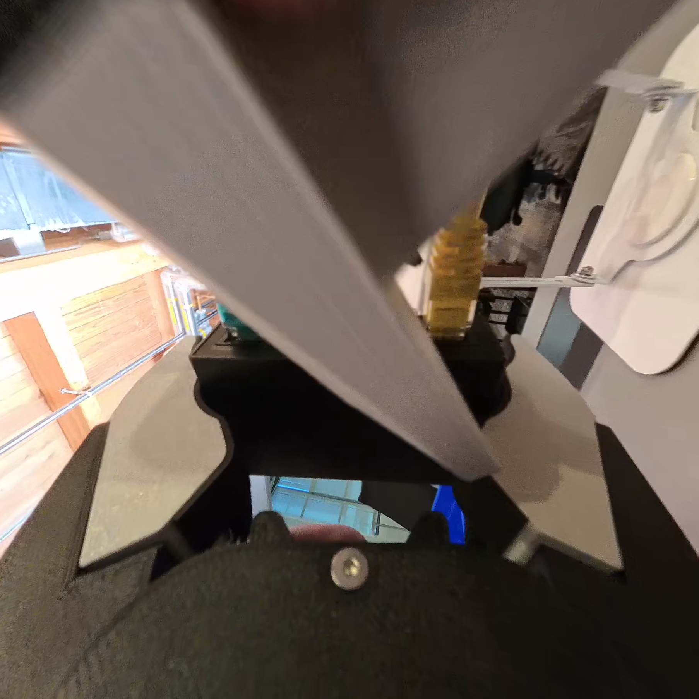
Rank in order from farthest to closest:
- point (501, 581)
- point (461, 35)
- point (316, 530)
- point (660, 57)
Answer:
1. point (660, 57)
2. point (316, 530)
3. point (501, 581)
4. point (461, 35)

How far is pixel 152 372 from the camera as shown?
0.320 ft

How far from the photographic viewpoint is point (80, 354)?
2.604 metres

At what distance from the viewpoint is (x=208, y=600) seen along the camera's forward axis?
0.046 metres

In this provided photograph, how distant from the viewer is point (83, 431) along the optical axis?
249.4 centimetres

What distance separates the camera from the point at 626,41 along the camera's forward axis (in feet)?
0.082

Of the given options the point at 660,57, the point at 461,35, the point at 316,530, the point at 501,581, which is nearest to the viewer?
the point at 461,35

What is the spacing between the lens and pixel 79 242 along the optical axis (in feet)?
7.125

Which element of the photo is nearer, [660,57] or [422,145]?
[422,145]

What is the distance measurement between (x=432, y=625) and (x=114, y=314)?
11.699 feet

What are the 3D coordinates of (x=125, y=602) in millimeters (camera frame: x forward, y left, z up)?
(49, 35, -39)

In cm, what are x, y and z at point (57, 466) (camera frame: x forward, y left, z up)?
(253.0, 234.8, -93.9)

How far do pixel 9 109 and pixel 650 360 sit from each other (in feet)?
1.055

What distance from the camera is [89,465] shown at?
0.070 m

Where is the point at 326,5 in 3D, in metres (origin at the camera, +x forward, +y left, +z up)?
(0.026, 0.002, 0.029)

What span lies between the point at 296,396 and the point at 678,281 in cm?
27.9

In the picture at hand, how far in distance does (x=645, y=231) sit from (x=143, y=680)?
0.350m

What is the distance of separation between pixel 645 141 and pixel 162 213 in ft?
1.293

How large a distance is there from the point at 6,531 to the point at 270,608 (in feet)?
11.315

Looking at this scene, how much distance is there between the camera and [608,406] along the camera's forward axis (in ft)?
0.887

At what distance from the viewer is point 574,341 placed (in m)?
0.336

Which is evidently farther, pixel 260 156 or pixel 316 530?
pixel 316 530

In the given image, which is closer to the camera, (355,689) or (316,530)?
(355,689)
